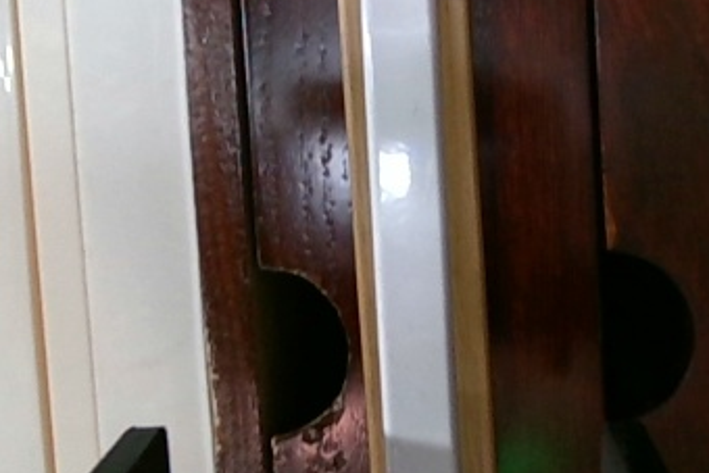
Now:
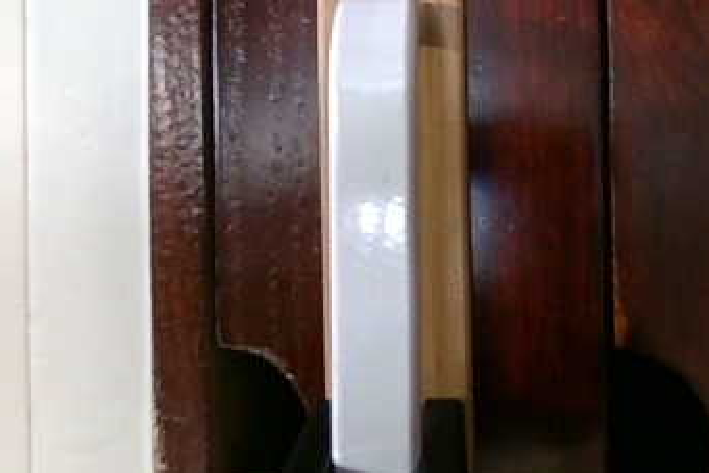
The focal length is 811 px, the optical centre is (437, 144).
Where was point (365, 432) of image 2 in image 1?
[407, 324]
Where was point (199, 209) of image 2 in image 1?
[235, 149]
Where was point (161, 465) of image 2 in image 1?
[214, 376]
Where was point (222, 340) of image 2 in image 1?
[262, 264]
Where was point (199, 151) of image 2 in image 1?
[233, 97]
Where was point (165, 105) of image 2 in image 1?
[200, 57]
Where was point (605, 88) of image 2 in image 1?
[591, 28]
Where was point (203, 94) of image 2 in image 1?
[234, 46]
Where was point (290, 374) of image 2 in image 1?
[325, 290]
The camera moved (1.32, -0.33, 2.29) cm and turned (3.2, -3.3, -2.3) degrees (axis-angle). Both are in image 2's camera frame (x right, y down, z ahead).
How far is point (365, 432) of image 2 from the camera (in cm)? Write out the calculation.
Match in image 1: (407, 324)
Lens distortion: small
With the camera's turn undone = (407, 324) rotated by (-3.2, 3.3, 2.3) degrees = (445, 372)
Disparity in x = 445 - 365 = 80 px
Pixels from centre = 445 - 437 = 8 px
Depth = (focal length · move right - pixels from centre · move ahead) / disparity = (811 · 1.32 - 8 · 2.29) / 80 = (1070.52 - 18.32) / 80 = 1052.2 / 80 = 13.2 cm
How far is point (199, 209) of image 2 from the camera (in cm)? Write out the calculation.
Match in image 1: (235, 149)
Lens distortion: small
With the camera's turn undone = (235, 149) rotated by (-3.2, 3.3, 2.3) degrees = (283, 187)
Disparity in x = 283 - 199 = 84 px
Pixels from centre = 283 - 437 = -154 px
Depth = (focal length · move right - pixels from centre · move ahead) / disparity = (811 · 1.32 - (-154) · 2.29) / 84 = (1070.52 - (-352.66)) / 84 = 1423.18 / 84 = 16.9 cm
